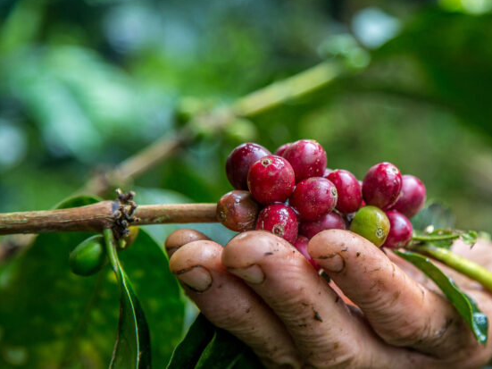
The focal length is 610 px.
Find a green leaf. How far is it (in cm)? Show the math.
Pixel: (452, 295)
Endpoints: (397, 251), (487, 339)
Apparent size = √((487 − 397)² + (339 − 251)²) = 126 px
True size ≈ 4.1 cm
Distance from the camera = focal length × true size / apparent size = 610 × 4.1 / 126 = 19.8 cm
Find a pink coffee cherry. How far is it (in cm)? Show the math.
Pixel: (271, 180)
Endpoints: (259, 202), (282, 158)
Apparent size = √((282 − 259)² + (202 − 158)²) = 50 px
True size ≈ 1.5 cm
Distance from the camera = focal length × true size / apparent size = 610 × 1.5 / 50 = 18.3 cm
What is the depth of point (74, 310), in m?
0.219
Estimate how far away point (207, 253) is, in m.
0.178
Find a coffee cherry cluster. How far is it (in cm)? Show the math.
Pixel: (317, 197)
Endpoints: (228, 179), (419, 209)
Apparent size = √((419 − 228)² + (209 − 179)²) = 193 px
True size ≈ 6.1 cm
Distance from the camera = focal length × true size / apparent size = 610 × 6.1 / 193 = 19.3 cm
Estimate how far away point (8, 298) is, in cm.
22.1
